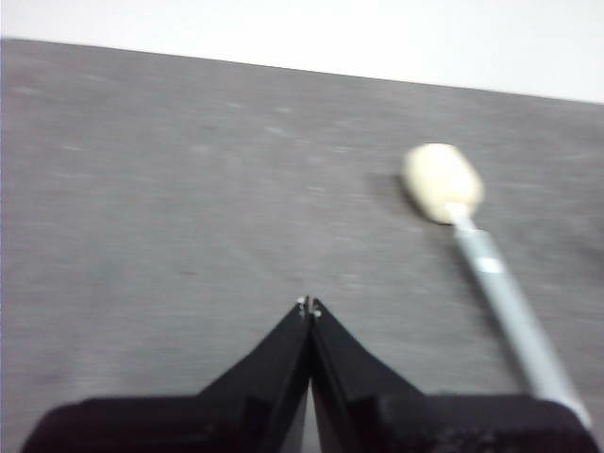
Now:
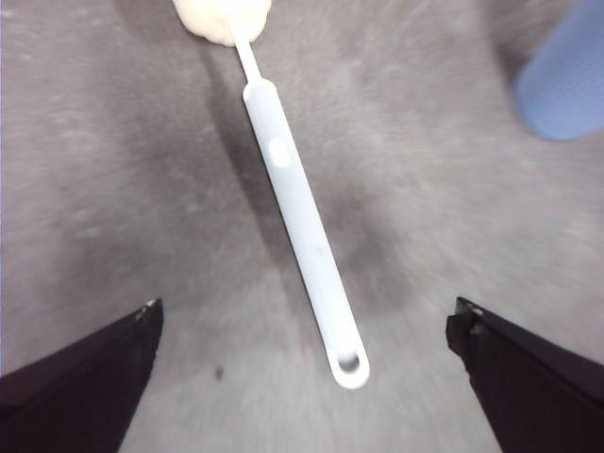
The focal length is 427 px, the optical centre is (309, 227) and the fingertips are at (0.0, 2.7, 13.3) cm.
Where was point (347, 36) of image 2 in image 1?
[518, 234]
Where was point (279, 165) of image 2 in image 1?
[490, 271]
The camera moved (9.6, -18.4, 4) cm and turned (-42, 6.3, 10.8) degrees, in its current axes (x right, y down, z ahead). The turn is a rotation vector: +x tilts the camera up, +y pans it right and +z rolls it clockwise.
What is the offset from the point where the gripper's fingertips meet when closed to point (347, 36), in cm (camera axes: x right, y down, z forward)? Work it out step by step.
Match in image 1: (518, 234)
Lens distortion: small
Corrected for the turn = (518, 234) rotated by (42, -6.3, -10.8) degrees = (485, -188)
Disparity in y = -188 - 36 = -224 px
Pixels from centre = -188 - 227 = -415 px
Depth = (focal length × move down - pixels from centre × move ahead) / disparity = (427 × (-18.4) - (-415) × 4) / (-224) = (-7856.8 - (-1660)) / (-224) = -6196.8 / (-224) = 27.7 cm
Right of the camera = (x - centre x) × depth / focal length = (347 - 309) × 27.7 / 427 = 2.5 cm
Down from the camera = (y - centre y) × depth / focal length = (36 - 227) × 27.7 / 427 = -12.4 cm
From the fingertips = (right, down, depth) - fingertips = (2.5, -12.4, 27.7) - (0.0, 2.7, 13.3) = (2.5, -15.1, 14.4) cm
Between the fingers? no
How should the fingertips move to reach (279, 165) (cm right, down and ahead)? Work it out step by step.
Match in image 1: (490, 271)
Lens distortion: small
Corrected for the turn = (490, 271) rotated by (42, -6.3, -10.8) degrees = (445, -120)
Disparity in y = -120 - 165 = -285 px
Pixels from centre = -120 - 227 = -347 px
Depth = (focal length × move down - pixels from centre × move ahead) / disparity = (427 × (-18.4) - (-347) × 4) / (-285) = (-7856.8 - (-1388)) / (-285) = -6468.8 / (-285) = 22.7 cm
Right of the camera = (x - centre x) × depth / focal length = (279 - 309) × 22.7 / 427 = -1.6 cm
Down from the camera = (y - centre y) × depth / focal length = (165 - 227) × 22.7 / 427 = -3.3 cm
From the fingertips = (right, down, depth) - fingertips = (-1.6, -3.3, 22.7) - (0.0, 2.7, 13.3) = (-1.6, -6.0, 9.4) cm
Between the fingers? no
